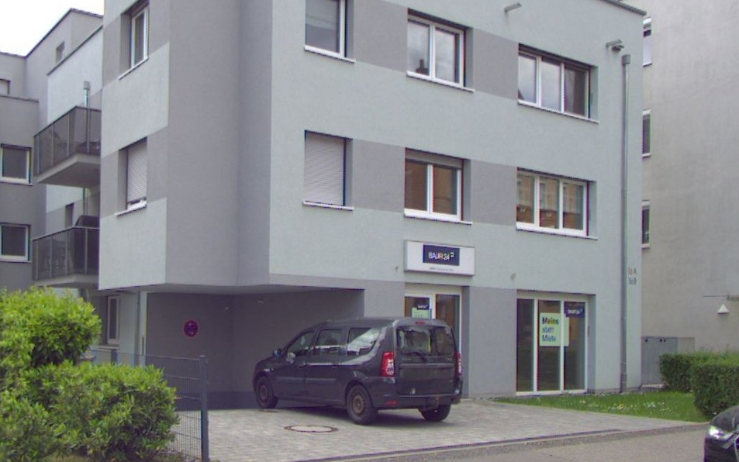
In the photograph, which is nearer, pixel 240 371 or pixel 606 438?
pixel 606 438

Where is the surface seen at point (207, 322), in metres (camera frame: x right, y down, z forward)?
(-3.96, 2.13, 18.35)

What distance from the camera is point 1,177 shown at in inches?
1023

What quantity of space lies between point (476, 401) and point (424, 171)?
15.6ft

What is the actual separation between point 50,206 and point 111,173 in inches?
350

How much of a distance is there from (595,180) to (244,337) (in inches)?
371

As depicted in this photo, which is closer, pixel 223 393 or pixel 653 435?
pixel 653 435

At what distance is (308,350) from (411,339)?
68.3 inches

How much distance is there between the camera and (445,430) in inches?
437

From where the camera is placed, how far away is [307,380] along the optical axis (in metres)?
12.7

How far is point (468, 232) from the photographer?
1731 centimetres

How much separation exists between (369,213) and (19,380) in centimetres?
843

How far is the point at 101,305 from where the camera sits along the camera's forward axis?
64.9ft

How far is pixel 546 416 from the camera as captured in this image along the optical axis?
12957 mm

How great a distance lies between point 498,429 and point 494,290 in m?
6.59

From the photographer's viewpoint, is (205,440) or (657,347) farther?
(657,347)

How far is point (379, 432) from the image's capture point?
34.7 feet

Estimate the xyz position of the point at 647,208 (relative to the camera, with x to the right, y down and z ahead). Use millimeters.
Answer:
(8405, -588, 25880)

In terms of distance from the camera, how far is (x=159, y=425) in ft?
23.6

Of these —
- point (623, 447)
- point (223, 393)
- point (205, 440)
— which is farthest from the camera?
point (223, 393)

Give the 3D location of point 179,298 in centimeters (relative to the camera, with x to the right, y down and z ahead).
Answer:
(-457, 155, 1798)

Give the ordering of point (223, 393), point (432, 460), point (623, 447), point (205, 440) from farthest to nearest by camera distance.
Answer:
1. point (223, 393)
2. point (623, 447)
3. point (205, 440)
4. point (432, 460)

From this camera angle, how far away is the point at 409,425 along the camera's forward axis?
11537 millimetres
